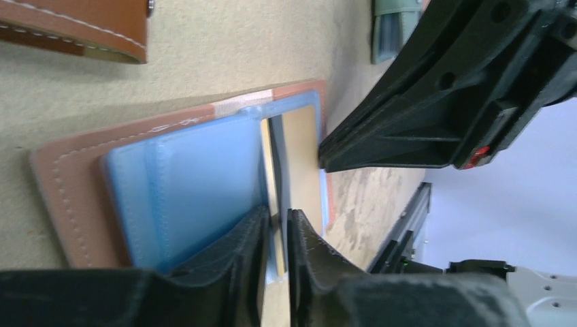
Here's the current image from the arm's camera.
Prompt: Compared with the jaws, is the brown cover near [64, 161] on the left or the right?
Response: Left, as far as I can tell.

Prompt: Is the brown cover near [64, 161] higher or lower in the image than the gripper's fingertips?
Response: The brown cover near [64, 161] is higher in the image.

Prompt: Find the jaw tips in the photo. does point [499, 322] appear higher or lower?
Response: In the photo, point [499, 322] appears lower than the jaw tips.

